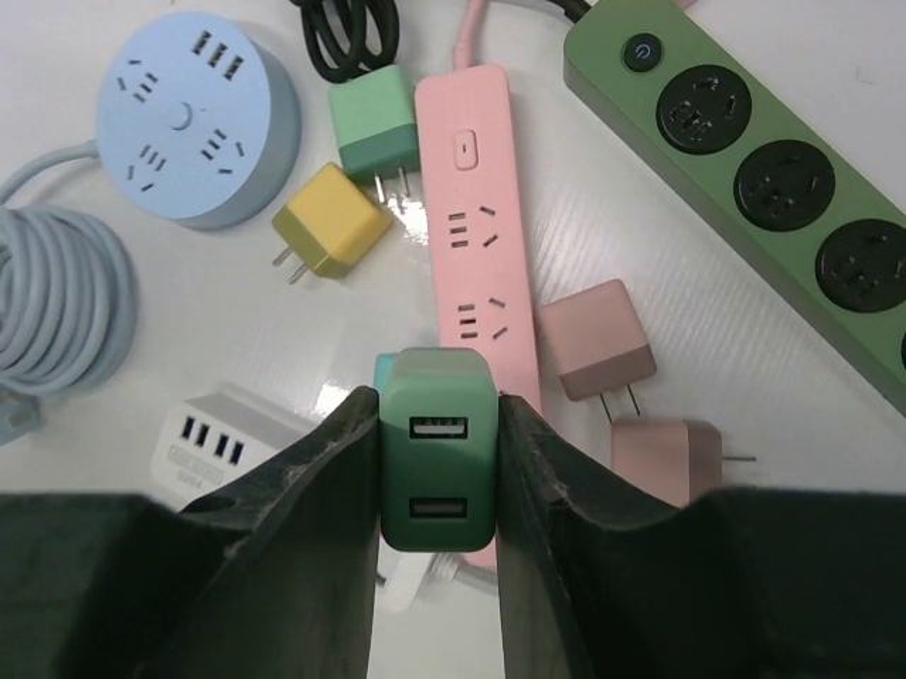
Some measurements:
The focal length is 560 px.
With the camera held level facing north, which way from centre lies the round blue socket hub at (200, 123), west or east?
=> West.
Cropping steadily from the right border, which object starts losing pixels first: the teal plug at (439, 396) or the round blue socket hub at (200, 123)?
=> The teal plug.
Does the teal plug at (439, 396) miss out on being the more distant of it and the round blue socket hub at (200, 123) from the lens?
=> Yes.
